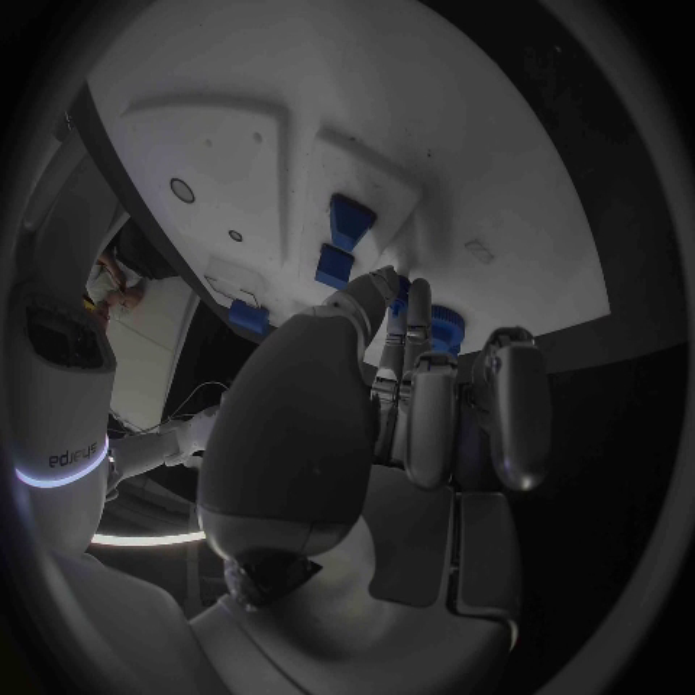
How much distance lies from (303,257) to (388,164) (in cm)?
8.4

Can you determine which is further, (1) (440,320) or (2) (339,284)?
(1) (440,320)

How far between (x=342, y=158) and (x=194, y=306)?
1731 mm

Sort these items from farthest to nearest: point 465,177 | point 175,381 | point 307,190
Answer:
point 175,381, point 307,190, point 465,177

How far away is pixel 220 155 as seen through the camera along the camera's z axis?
70 millimetres

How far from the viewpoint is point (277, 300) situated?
25.0 centimetres

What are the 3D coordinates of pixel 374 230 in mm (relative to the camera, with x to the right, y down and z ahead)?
(13, -52, 101)

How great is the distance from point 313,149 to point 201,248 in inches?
7.20

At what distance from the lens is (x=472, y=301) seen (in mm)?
139

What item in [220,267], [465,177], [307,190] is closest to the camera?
[465,177]

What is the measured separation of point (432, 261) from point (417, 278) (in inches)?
0.55

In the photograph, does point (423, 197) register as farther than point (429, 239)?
No

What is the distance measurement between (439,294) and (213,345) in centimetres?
157.9

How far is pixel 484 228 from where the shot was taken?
0.083 meters

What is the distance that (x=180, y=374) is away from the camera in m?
1.180

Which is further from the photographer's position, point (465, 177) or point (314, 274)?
point (314, 274)

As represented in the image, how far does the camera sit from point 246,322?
0.277m

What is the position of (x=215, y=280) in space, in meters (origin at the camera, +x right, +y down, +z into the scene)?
(-0.153, -0.061, 0.185)

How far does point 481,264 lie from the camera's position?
10.4cm

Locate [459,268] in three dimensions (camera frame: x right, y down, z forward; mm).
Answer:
(72, -42, 115)

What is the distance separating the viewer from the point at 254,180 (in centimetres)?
8.3

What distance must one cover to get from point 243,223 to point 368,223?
0.091m

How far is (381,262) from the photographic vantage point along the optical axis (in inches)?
5.39
